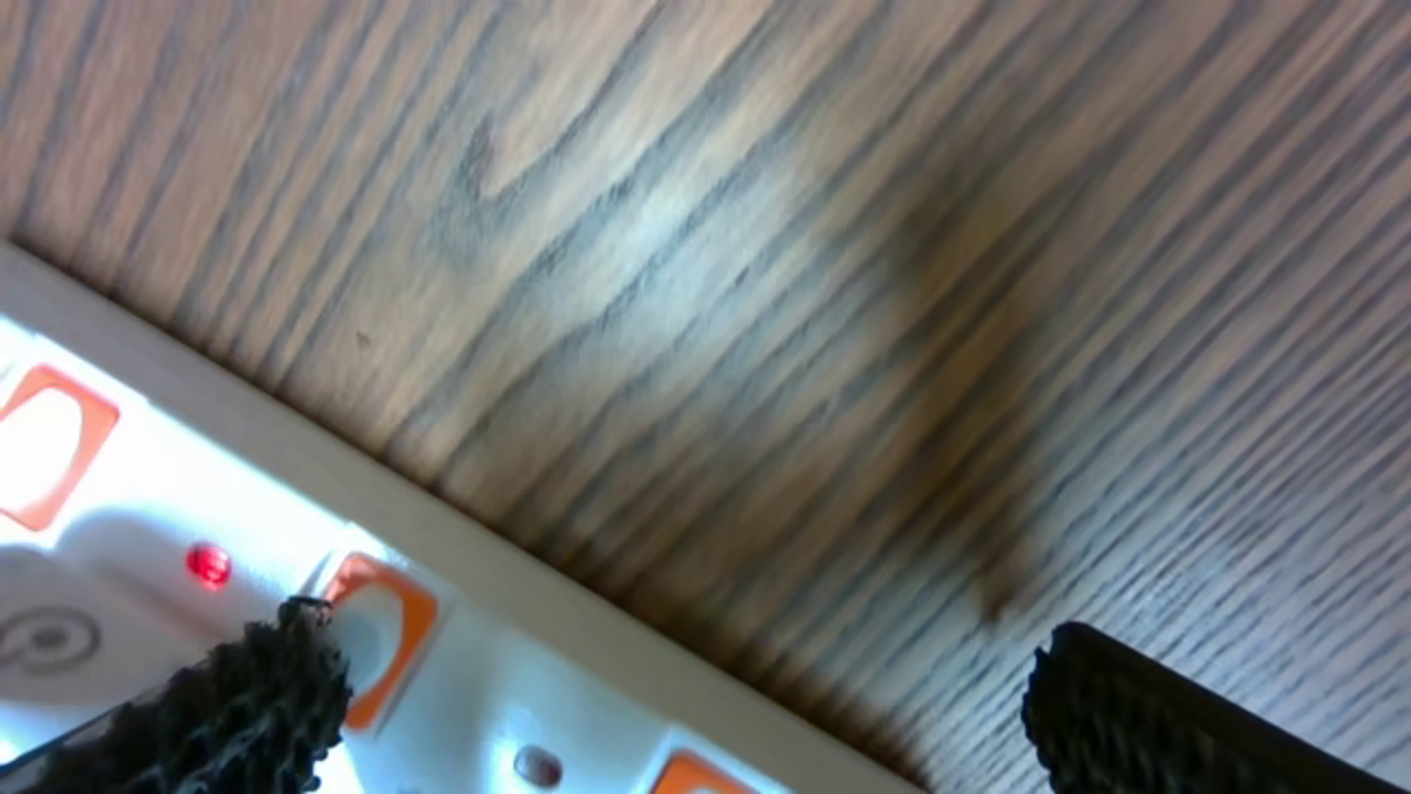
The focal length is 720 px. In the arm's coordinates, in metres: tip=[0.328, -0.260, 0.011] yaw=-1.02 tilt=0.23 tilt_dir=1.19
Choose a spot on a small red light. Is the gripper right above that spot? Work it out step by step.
Small red light: at (208, 561)
Going straight down, the gripper lands at: (716, 581)
Offset right in the image: about -0.069 m
Offset up in the image: about 0.010 m
Image right, in the arm's axes = (cos(yaw), sin(yaw)) = (cos(-1.02), sin(-1.02)) = (0.523, -0.852)
Image up, in the arm's axes = (-sin(yaw), cos(yaw)) = (0.852, 0.523)
Move = offset right * image right + offset up * image up = -0.069 * (0.523, -0.852) + 0.010 * (0.852, 0.523) = (-0.028, 0.064) m
New position = tip + move = (0.328, -0.260) + (-0.028, 0.064) = (0.300, -0.196) m
Length of the move = sqrt((-0.028)^2 + 0.064^2) = 0.070 m
Lined up (within 0.02 m)? 0.070 >= 0.02, so no
